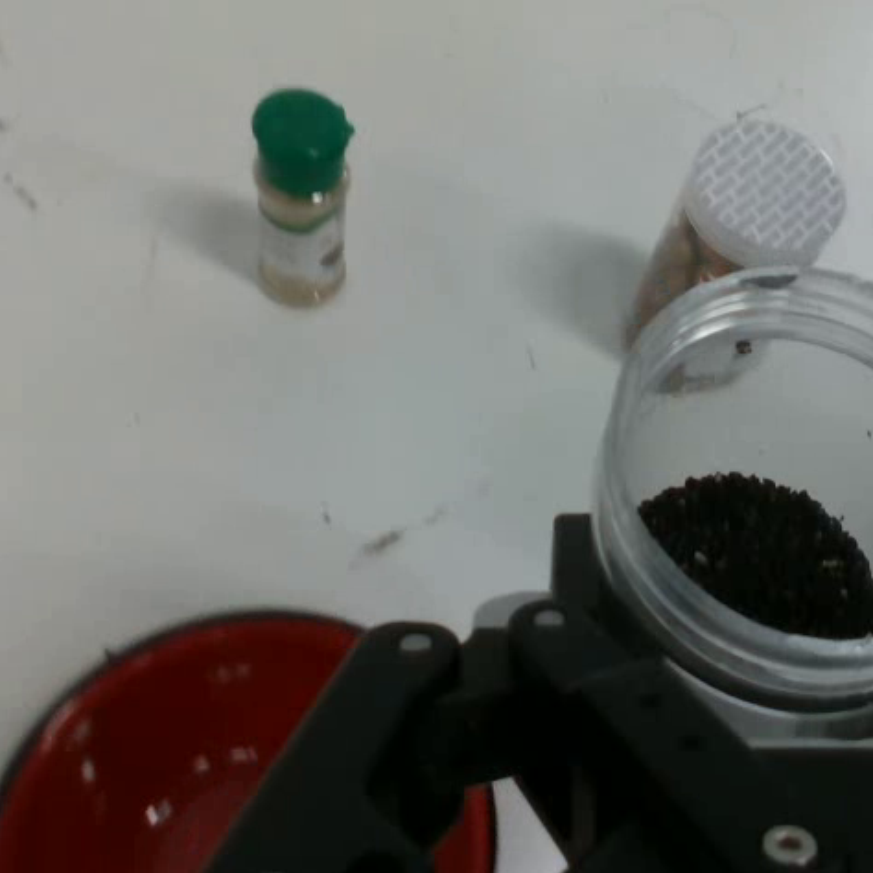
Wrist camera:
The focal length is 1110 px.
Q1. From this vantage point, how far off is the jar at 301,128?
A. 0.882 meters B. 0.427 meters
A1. B. 0.427 meters

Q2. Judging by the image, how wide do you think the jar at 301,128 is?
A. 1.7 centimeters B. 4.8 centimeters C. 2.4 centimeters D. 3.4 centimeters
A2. D. 3.4 centimeters

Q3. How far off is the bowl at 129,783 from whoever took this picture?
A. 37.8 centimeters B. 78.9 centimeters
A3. A. 37.8 centimeters

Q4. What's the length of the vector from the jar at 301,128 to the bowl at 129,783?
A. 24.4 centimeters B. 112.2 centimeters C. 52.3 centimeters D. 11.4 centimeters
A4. A. 24.4 centimeters

